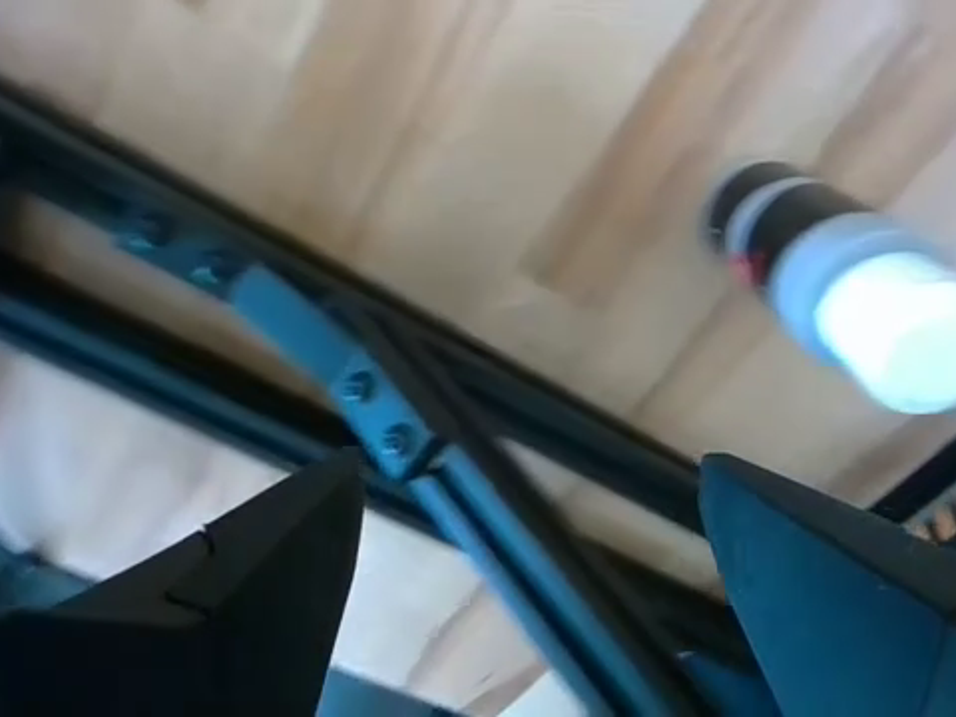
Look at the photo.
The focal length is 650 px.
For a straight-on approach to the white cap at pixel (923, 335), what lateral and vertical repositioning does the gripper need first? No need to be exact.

Right 0.07 metres, then up 0.02 metres.

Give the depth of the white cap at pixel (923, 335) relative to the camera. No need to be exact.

0.12 metres.

